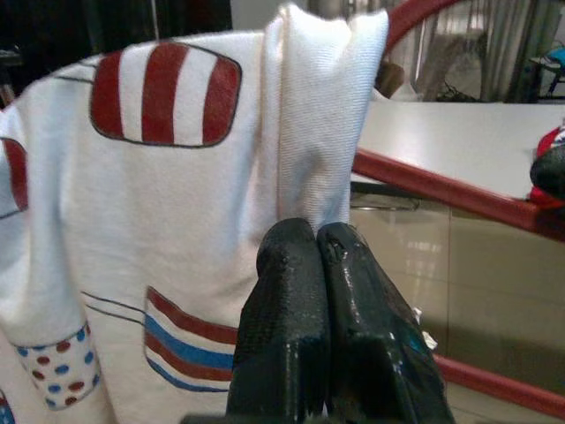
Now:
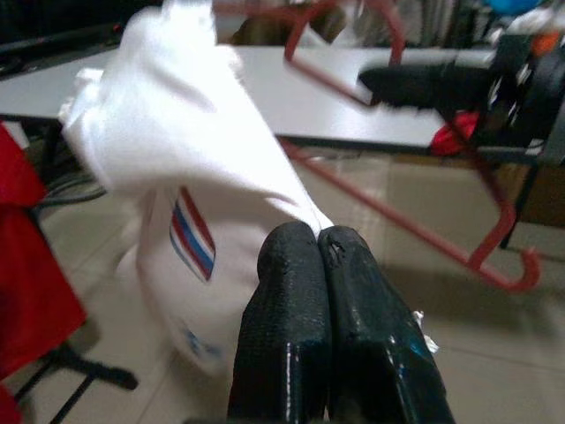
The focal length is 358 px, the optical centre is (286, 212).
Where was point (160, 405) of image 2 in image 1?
out of view
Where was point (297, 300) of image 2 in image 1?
on the gripper
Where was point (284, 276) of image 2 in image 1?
on the gripper
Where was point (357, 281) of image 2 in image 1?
on the gripper
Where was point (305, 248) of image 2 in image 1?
on the gripper
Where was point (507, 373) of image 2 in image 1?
out of view
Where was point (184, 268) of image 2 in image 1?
hidden
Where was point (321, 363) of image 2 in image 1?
on the gripper
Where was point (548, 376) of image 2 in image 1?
out of view
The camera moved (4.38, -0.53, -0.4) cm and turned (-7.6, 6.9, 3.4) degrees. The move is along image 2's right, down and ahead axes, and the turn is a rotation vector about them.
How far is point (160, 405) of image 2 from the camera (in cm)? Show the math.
In image 1: out of view, so can't triangulate
Estimated depth ≈ 85.1 cm
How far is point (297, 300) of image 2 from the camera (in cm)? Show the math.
In image 1: it moves with the camera, so can't triangulate
Estimated depth ≈ 6.1 cm
